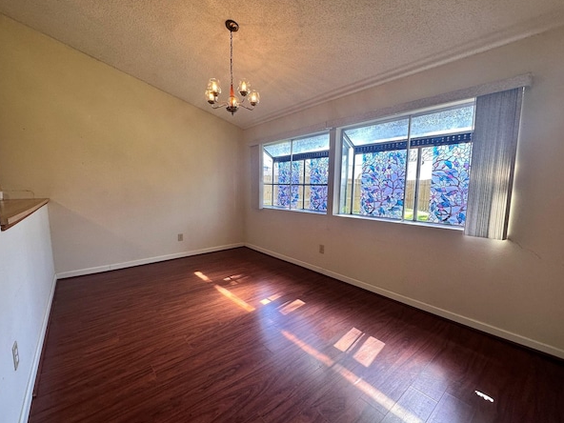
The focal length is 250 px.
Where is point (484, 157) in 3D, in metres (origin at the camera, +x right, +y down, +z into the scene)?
(1.69, -0.45, 2.13)

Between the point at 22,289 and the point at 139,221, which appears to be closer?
the point at 22,289

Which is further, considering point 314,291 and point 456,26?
point 314,291

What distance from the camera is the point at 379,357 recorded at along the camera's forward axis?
1.90 meters

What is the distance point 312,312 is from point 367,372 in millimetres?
870

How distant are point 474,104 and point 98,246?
15.7 feet

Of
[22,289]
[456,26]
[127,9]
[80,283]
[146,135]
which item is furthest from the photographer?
[146,135]

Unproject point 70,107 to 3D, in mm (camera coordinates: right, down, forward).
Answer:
(-2794, -1375, 3276)

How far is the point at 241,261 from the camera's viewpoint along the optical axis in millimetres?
4240

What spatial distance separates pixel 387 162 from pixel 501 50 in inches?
50.0

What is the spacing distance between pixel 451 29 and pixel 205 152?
3745 millimetres

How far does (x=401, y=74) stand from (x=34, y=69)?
4318 millimetres

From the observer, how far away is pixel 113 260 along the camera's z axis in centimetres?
373

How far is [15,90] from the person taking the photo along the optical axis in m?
2.95

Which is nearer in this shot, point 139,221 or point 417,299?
point 417,299

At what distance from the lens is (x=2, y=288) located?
3.87 feet

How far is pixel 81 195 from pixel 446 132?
178 inches

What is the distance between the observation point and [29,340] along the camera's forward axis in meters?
1.60

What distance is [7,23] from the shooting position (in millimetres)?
2883

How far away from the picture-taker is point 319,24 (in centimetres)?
218

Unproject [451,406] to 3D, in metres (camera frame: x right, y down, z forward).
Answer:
(1.00, 1.16, 1.49)

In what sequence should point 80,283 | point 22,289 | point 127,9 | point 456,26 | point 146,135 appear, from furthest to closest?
point 146,135 > point 80,283 > point 127,9 > point 456,26 > point 22,289

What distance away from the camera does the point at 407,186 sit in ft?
9.14
